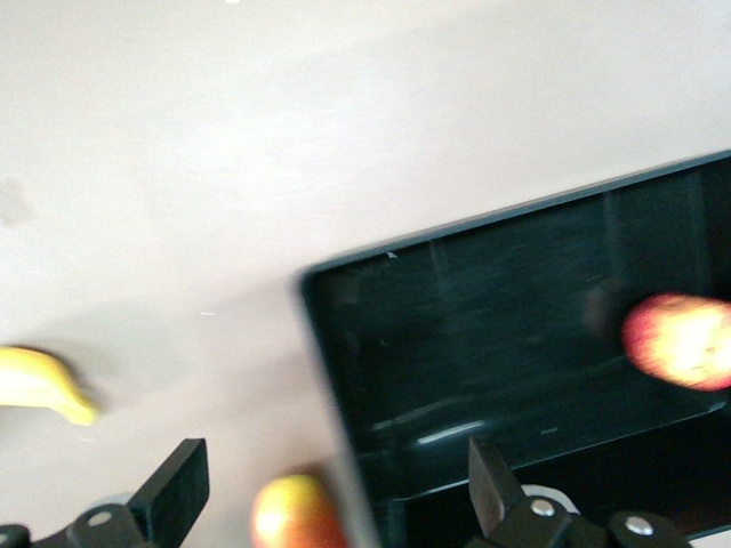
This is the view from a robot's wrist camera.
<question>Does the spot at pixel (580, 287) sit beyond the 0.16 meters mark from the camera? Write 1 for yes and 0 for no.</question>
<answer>1</answer>
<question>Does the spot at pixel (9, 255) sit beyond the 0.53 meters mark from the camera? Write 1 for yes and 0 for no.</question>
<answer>0</answer>
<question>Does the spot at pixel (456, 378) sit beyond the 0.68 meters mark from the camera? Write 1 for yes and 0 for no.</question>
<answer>0</answer>
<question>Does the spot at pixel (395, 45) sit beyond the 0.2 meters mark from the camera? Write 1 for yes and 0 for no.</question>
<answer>1</answer>
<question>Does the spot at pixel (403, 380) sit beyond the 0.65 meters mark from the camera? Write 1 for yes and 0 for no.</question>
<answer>0</answer>
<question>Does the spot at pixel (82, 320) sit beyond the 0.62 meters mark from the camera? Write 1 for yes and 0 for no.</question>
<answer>0</answer>
